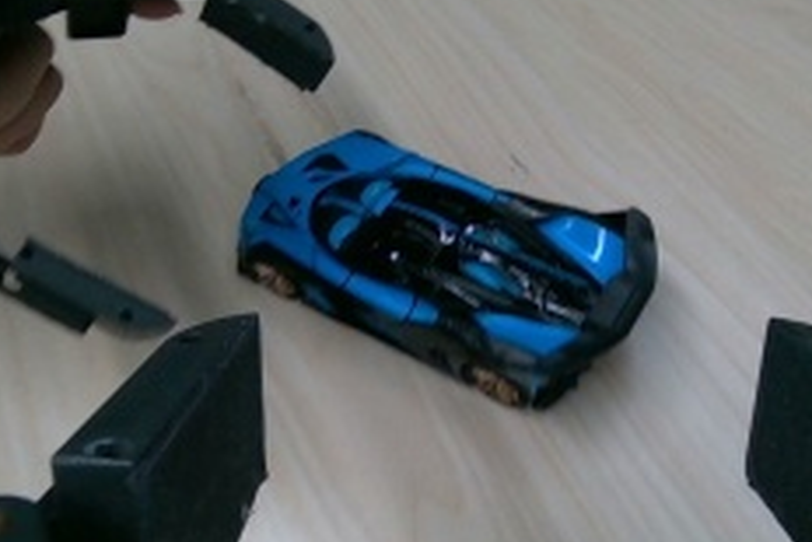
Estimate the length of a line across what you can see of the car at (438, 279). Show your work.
Real size: about 6.5 cm
Edge pixels: (417, 356), (468, 178)
Apparent size = sqrt((468 - 417)^2 + (356 - 178)^2) = 185 px
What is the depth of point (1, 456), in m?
0.26
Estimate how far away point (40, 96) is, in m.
0.23
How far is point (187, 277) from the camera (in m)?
0.29
